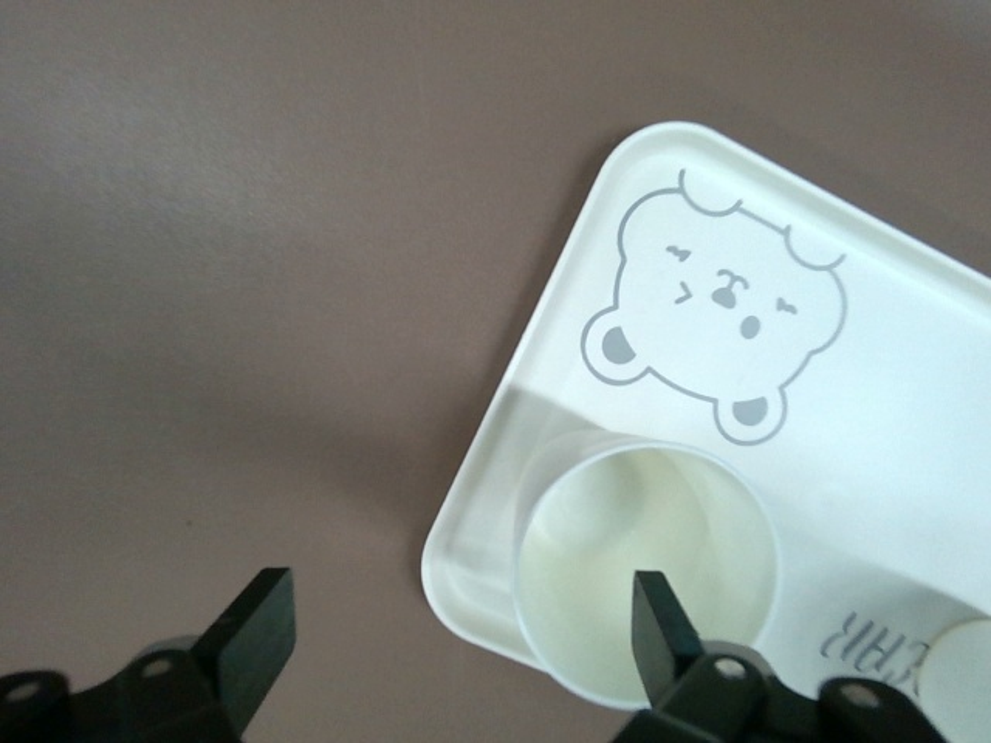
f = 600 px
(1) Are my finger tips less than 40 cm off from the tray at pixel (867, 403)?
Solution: Yes.
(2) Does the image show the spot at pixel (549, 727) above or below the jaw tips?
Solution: Below.
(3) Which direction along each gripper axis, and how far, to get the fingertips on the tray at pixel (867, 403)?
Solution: Right by 16.5 cm, then up by 4.4 cm, then forward by 9.1 cm.
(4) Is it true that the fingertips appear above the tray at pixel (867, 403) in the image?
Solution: No.
